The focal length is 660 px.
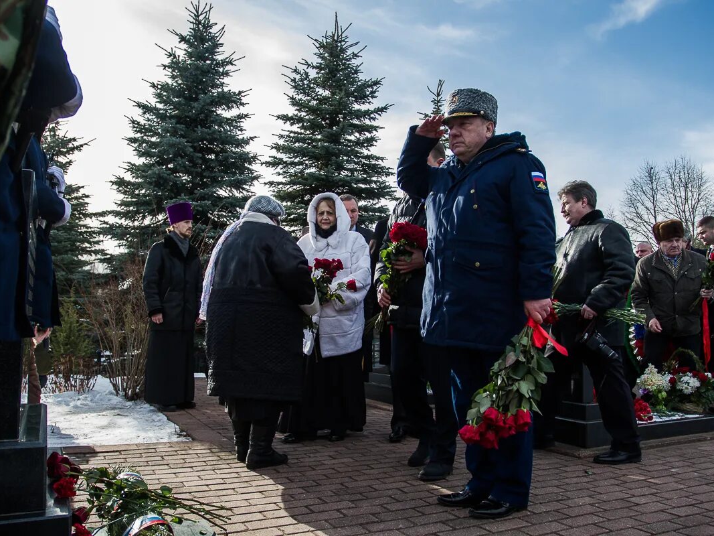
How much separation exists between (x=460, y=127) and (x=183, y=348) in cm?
512

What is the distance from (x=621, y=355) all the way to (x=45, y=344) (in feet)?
17.1

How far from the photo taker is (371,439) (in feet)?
20.3

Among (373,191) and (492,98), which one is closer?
(492,98)

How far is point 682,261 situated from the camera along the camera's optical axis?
787 centimetres

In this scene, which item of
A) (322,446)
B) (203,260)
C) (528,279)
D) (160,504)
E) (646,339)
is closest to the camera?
(160,504)

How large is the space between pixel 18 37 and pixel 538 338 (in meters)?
3.02

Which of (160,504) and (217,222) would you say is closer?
(160,504)

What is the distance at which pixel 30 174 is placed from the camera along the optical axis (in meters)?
2.57

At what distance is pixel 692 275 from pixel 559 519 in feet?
17.0

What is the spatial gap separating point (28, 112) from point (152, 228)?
1540 cm

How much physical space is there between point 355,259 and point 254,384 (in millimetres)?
1912

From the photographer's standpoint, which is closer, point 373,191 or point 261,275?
point 261,275

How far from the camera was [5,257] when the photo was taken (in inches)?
68.8

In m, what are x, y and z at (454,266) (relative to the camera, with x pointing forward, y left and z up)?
(3.87, -0.57, 0.01)

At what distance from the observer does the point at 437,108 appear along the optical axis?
67.7ft

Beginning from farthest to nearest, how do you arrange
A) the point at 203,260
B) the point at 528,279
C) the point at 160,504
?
1. the point at 203,260
2. the point at 528,279
3. the point at 160,504

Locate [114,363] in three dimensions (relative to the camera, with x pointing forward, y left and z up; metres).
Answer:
(8.62, 3.15, -1.24)

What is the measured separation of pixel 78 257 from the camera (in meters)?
19.4

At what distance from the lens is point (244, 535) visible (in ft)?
11.0

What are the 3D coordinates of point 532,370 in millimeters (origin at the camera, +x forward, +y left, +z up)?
(3571, -946, -548)

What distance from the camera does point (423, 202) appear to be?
16.3 ft

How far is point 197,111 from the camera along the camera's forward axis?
17138mm
